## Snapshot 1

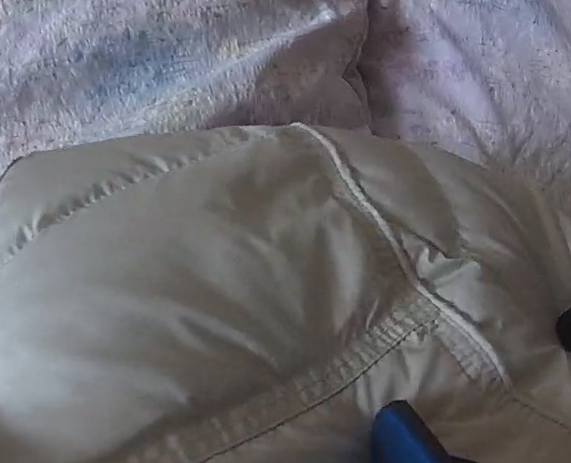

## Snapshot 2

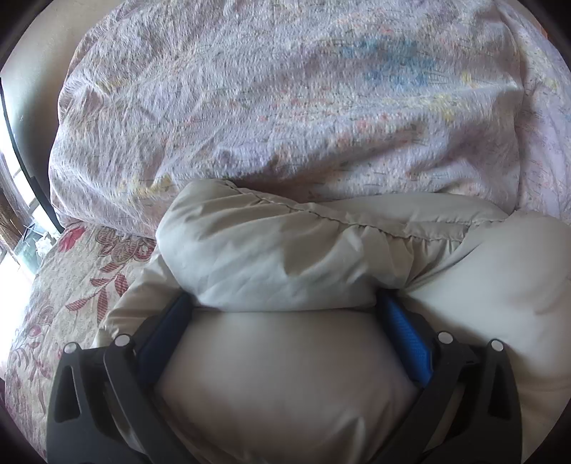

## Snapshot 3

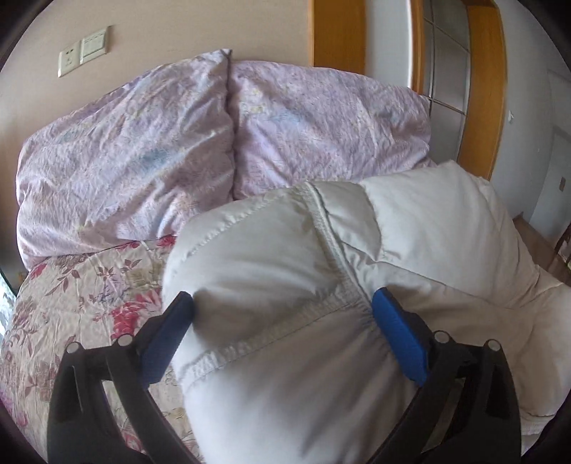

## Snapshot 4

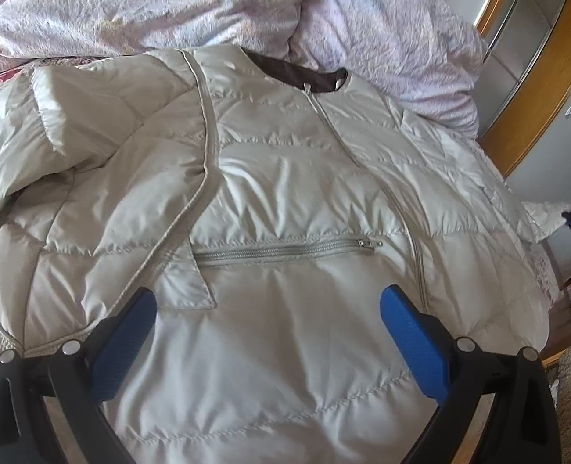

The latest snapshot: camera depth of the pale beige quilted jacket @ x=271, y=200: 17.4 centimeters
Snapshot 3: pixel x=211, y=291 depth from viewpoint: 9.9 centimeters
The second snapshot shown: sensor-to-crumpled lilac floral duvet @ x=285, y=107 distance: 12.0 centimeters
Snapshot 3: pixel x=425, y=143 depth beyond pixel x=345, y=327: 39.8 centimeters
